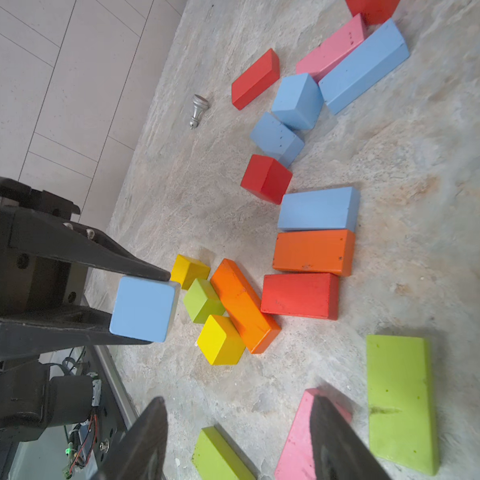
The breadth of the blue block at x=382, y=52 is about 3.2 centimetres.
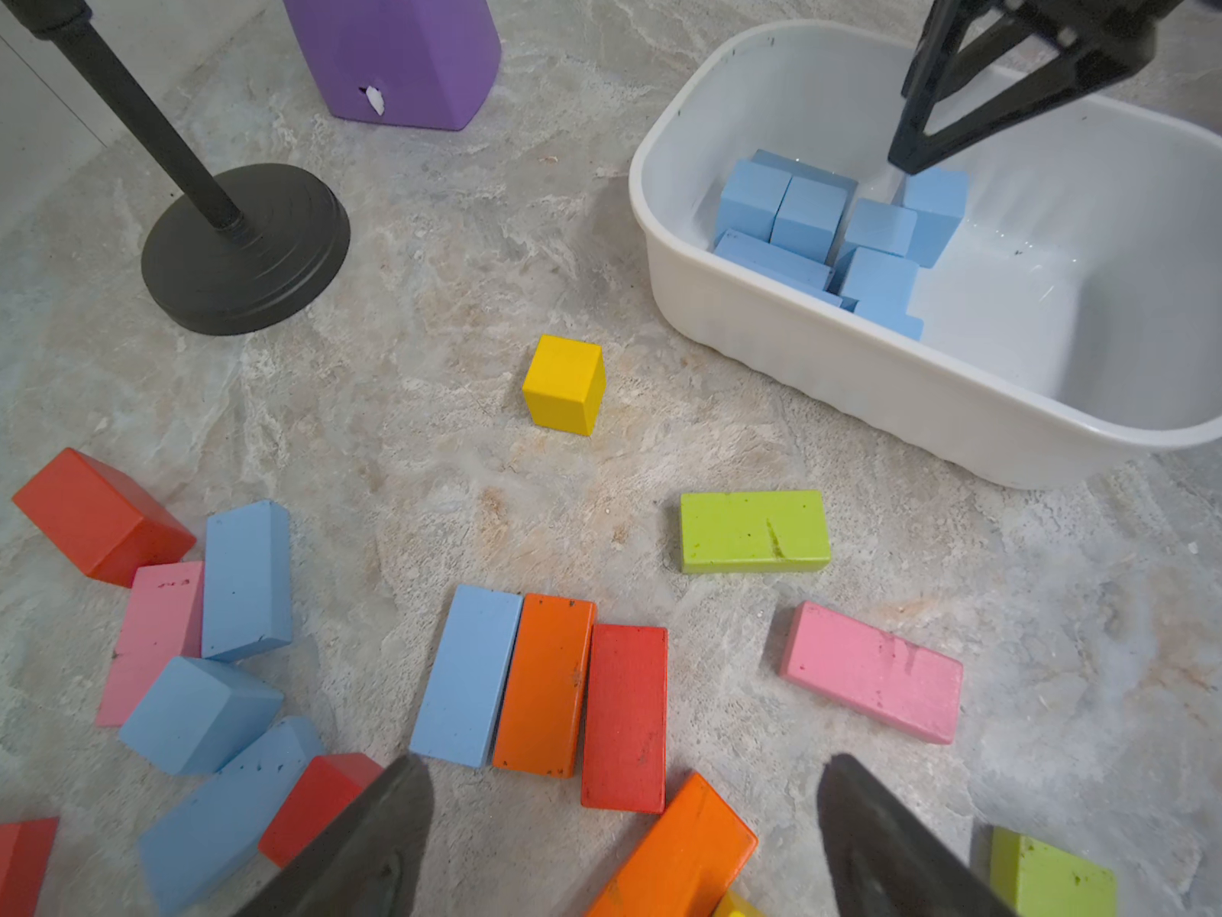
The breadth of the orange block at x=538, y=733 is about 2.9 centimetres.
